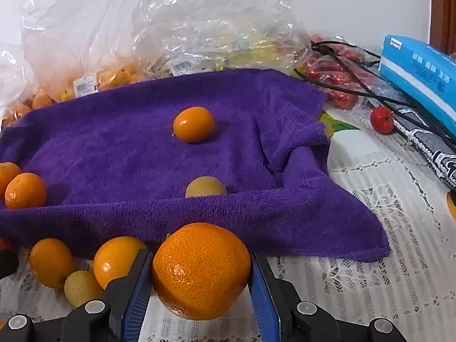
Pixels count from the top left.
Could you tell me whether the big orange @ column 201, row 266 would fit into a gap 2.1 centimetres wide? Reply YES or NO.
NO

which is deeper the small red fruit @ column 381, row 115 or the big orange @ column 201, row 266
small red fruit

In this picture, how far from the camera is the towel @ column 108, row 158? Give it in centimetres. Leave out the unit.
24.4

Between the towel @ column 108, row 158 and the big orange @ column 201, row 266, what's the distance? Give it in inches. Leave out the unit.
7.2

